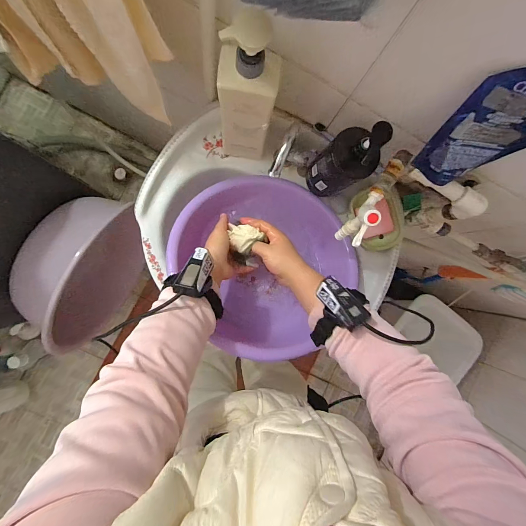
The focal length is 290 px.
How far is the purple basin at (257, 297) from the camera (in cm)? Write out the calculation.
Edge pixels: (166, 270), (359, 271)
True size ~ 37.5 cm
Apparent size = sqrt((359 - 166)**2 + (271 - 270)**2) = 193 px
Distance from the camera = focal length * true size / apparent size = 290 * 37.5 / 193 = 56.3 cm
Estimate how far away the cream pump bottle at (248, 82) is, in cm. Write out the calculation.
Edge pixels: (252, 7), (244, 157)
True size ~ 22.2 cm
Apparent size = sqrt((252 - 244)**2 + (157 - 7)**2) = 150 px
Distance from the camera = focal length * true size / apparent size = 290 * 22.2 / 150 = 42.9 cm
